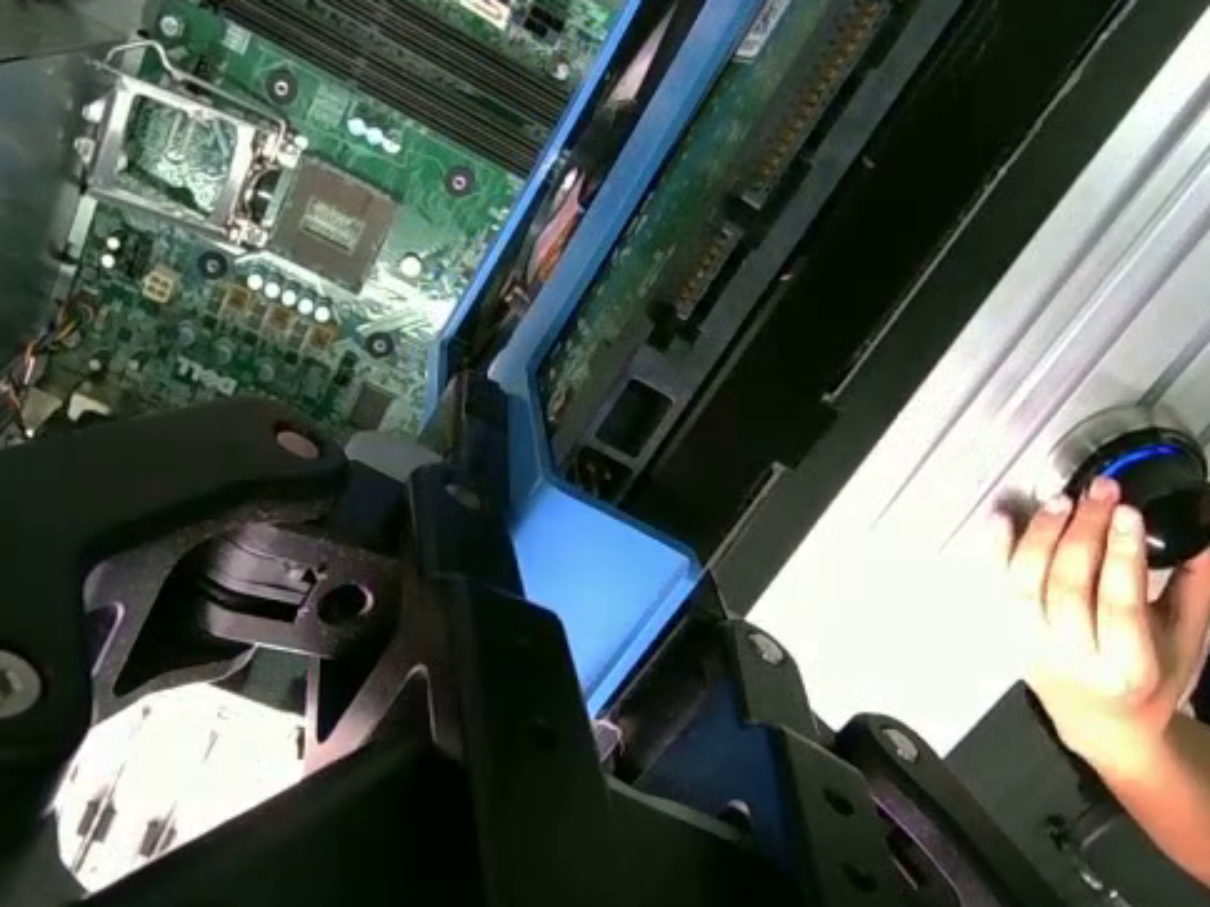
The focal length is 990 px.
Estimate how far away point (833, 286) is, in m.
0.120
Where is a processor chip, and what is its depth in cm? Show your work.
Pixel: (333, 228)
Endpoints: (285, 202), (377, 246)
Size in pixels = sqrt((377 - 285)^2 + (246 - 202)^2) = 102 px
True size ≈ 4.0 cm
Distance from the camera = focal length * true size / size in pixels = 990 * 4.0 / 102 = 38.8 cm
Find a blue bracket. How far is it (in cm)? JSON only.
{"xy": [601, 570], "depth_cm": 12.8}
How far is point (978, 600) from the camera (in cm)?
51.5
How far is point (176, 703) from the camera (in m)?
0.521
